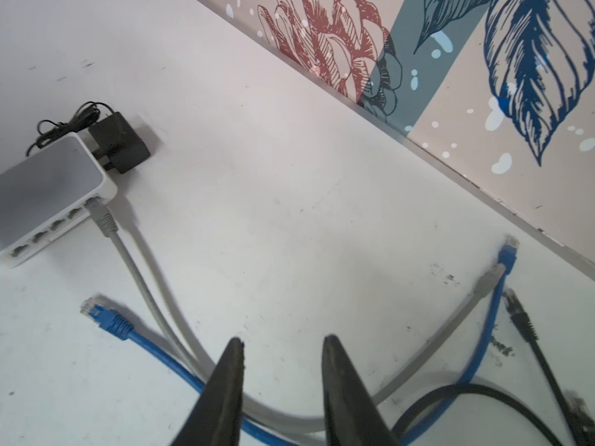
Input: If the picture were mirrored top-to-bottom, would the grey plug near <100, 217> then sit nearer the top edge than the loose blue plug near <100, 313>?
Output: no
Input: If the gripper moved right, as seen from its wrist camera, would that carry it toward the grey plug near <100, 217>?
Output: no
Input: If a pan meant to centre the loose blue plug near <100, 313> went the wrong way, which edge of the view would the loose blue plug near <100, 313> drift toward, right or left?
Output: left
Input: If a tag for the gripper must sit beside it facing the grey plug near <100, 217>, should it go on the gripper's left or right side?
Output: left
